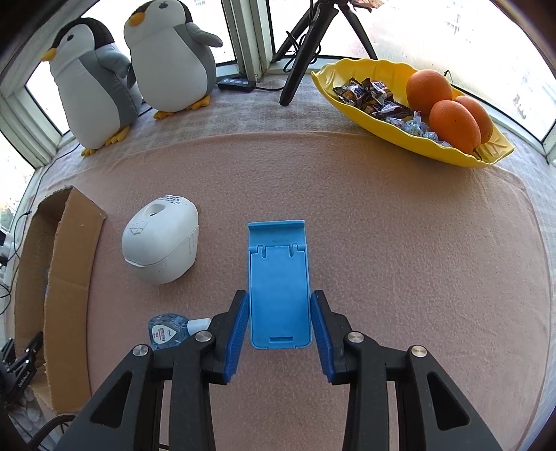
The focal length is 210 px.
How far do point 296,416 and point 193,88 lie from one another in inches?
15.73

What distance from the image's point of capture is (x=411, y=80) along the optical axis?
191mm

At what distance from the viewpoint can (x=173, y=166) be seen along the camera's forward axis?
0.221 meters

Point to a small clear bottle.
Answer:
(168, 329)

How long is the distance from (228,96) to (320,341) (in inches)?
13.54

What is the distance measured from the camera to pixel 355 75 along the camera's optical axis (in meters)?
0.223

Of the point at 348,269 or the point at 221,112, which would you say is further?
the point at 221,112

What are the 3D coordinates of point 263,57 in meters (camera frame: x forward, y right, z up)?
(0.254, -0.026, 0.301)

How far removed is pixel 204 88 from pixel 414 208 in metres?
0.319

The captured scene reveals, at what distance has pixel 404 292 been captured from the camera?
0.148 metres

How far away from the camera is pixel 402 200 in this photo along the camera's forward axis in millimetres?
178

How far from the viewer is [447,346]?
0.124 meters

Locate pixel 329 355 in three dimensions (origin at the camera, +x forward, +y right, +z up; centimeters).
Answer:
(7.2, 1.9, -4.3)

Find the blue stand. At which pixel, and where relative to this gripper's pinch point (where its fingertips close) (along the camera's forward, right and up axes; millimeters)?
[278, 284], offset (-9, -2, 12)

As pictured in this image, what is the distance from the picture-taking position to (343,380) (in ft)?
0.211

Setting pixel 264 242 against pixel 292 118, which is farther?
pixel 292 118

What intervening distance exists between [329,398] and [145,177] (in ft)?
0.978

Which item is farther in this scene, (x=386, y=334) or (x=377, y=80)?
(x=377, y=80)

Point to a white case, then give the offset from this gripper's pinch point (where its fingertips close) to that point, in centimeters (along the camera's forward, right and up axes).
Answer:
[161, 239], offset (-0.2, -7.8, 3.8)

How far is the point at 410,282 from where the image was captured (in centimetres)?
15.0
